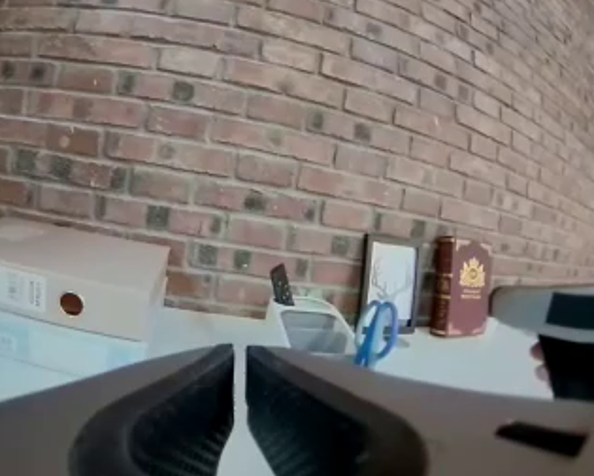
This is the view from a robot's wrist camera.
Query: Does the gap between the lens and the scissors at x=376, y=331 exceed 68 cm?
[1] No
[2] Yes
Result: 1
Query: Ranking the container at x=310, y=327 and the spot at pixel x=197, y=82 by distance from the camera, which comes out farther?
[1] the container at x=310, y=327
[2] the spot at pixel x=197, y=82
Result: 2
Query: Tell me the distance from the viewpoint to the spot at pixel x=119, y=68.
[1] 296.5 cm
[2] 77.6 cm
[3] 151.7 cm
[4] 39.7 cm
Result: 4
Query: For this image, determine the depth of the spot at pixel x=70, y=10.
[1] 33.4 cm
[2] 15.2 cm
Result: 1
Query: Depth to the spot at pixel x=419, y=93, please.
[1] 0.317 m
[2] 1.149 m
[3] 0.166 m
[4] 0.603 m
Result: 4
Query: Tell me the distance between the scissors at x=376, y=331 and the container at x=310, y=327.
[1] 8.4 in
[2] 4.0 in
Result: 2
